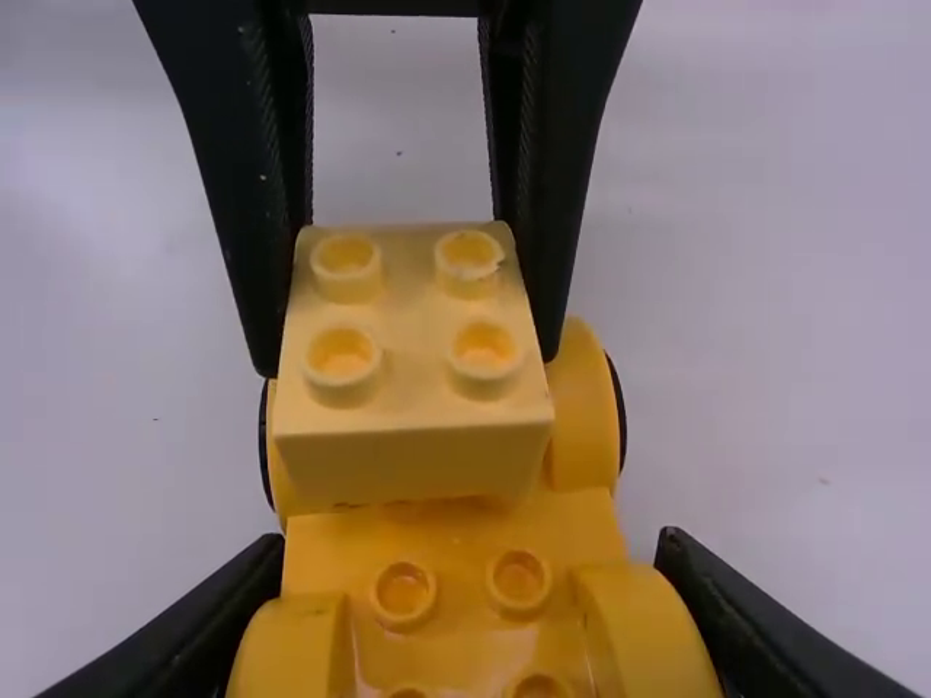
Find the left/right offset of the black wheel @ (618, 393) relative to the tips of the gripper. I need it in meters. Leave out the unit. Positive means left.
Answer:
-0.025
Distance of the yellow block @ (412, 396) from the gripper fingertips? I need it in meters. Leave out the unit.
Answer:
0.040
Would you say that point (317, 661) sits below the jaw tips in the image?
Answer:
yes
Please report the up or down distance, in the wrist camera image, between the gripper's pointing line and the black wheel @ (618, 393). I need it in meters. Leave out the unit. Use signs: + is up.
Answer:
0.024
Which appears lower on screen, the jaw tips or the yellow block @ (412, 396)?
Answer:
the jaw tips
